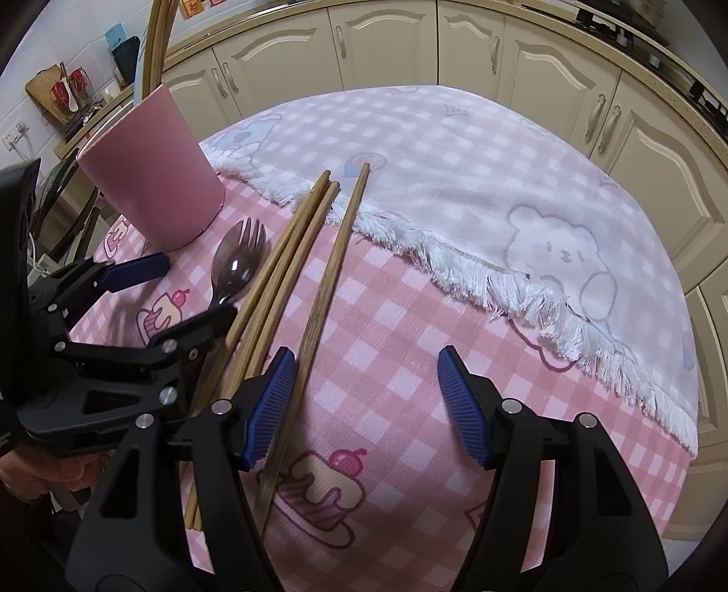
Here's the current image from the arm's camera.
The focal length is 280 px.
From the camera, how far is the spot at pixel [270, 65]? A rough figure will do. 76 centimeters
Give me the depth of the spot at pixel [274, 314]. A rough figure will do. 14 centimeters
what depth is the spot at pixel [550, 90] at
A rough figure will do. 49 centimeters
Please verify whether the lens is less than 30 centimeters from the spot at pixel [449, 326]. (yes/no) yes
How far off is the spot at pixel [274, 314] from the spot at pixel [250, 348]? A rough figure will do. 2 centimeters
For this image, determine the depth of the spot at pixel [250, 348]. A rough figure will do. 13 centimeters
